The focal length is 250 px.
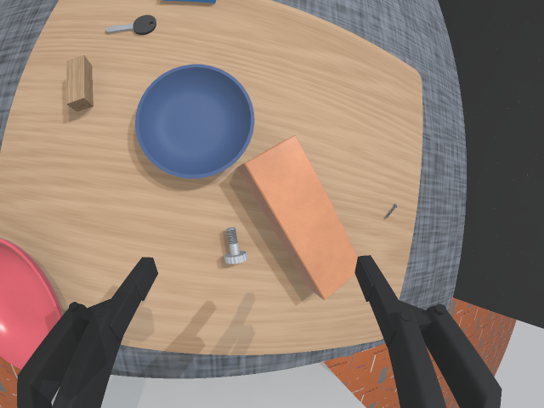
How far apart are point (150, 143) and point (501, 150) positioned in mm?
589

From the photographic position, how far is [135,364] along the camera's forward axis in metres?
0.192

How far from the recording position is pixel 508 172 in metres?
0.341

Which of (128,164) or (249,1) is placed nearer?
(128,164)

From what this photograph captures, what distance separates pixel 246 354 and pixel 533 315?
51.3 cm

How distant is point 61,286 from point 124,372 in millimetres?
109

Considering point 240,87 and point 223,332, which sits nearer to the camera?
point 240,87

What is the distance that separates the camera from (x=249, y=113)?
198 mm

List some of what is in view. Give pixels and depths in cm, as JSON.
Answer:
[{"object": "key", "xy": [137, 25], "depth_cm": 17.4}, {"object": "block", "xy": [302, 215], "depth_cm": 20.1}, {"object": "bolt", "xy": [234, 247], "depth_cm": 20.4}, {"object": "bowl", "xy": [195, 121], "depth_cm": 19.8}]

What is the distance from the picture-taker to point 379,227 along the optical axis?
0.268m

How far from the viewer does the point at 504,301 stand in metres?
0.323

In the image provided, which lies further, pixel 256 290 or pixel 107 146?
pixel 256 290

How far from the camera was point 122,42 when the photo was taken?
174mm

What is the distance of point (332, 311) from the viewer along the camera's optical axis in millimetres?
254

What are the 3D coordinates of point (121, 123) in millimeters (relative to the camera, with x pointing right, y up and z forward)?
(-129, 68, 182)

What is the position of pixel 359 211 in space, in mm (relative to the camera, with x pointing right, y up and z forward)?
(93, -8, 258)

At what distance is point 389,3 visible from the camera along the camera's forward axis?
0.903ft

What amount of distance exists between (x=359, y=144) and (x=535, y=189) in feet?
1.291
